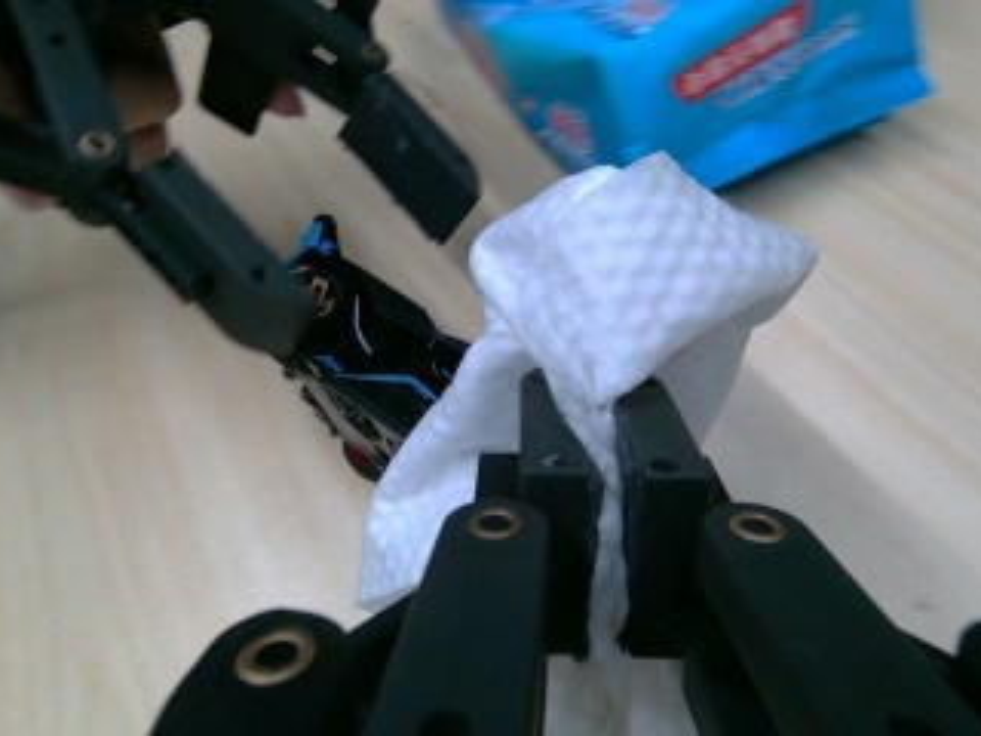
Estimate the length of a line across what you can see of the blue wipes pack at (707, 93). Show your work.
True size ≈ 14.7 cm
Edges: (504, 93), (927, 93)
Apparent size = 927 - 504 = 423 px
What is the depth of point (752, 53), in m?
0.205
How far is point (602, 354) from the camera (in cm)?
9.0
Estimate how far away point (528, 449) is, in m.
0.078
